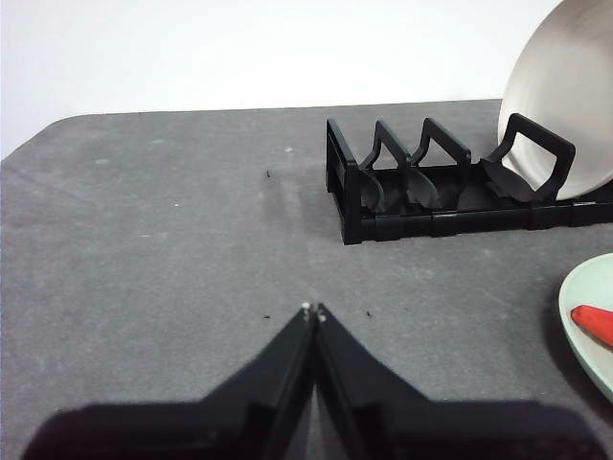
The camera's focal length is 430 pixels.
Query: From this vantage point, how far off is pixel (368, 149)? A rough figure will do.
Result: 0.59 m.
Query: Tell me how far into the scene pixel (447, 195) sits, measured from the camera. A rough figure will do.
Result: 0.45 m.
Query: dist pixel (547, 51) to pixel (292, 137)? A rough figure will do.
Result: 0.33 m.
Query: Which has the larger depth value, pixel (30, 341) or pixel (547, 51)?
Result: Pixel (547, 51).
